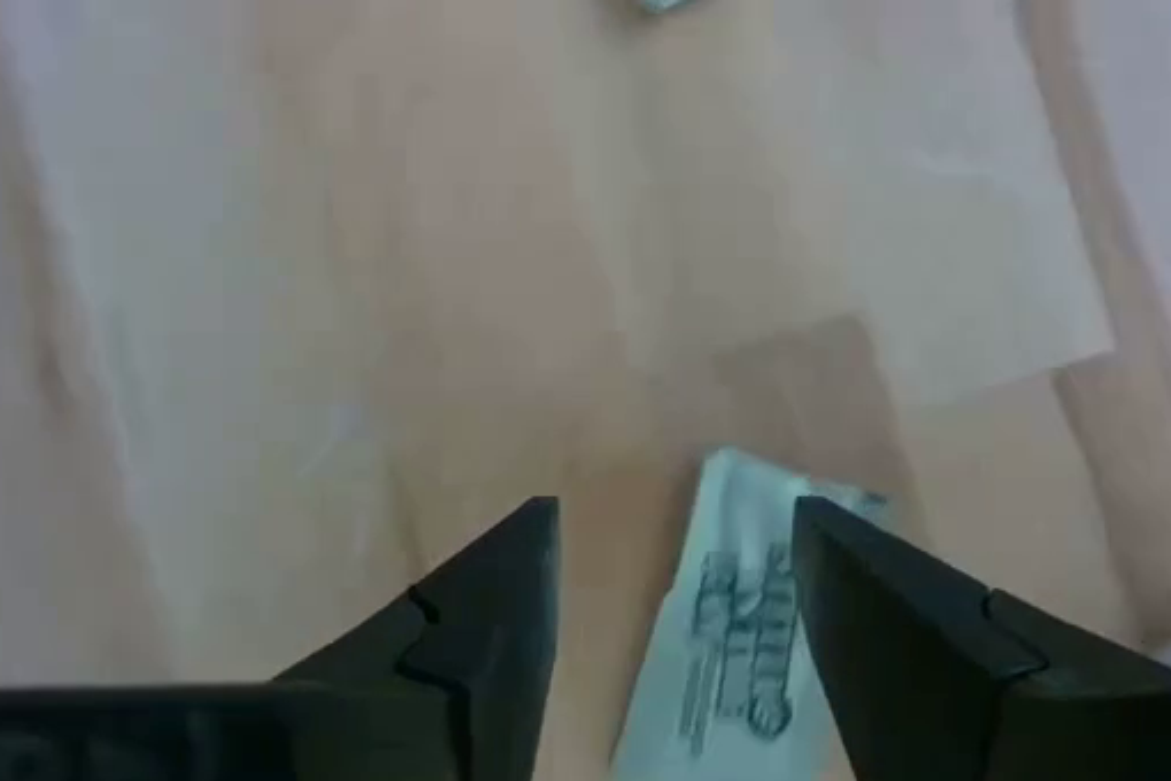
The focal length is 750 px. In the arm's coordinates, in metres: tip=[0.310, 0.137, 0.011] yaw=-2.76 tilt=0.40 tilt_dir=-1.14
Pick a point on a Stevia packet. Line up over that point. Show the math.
Stevia packet: at (731, 632)
Where the gripper would land: (686, 522)
Error right in the image ≈ 0.007 m
Error up in the image ≈ -0.019 m
Image right, in the arm's axes = (cos(yaw), sin(yaw)) = (cos(-2.76), sin(-2.76)) = (-0.928, -0.372)
Image up, in the arm's axes = (-sin(yaw), cos(yaw)) = (0.372, -0.928)
Move = error right × image right + error up × image up = 0.007 × (-0.928, -0.372) + (-0.019) × (0.372, -0.928) = (-0.014, 0.015) m
Target = tip + move = (0.310, 0.137) + (-0.014, 0.015) = (0.296, 0.152) m
Length of the move = √((-0.014)² + 0.015²) = 0.021 m
Lined up to begin with (within 0.02 m)? 0.021 ≥ 0.02, so no
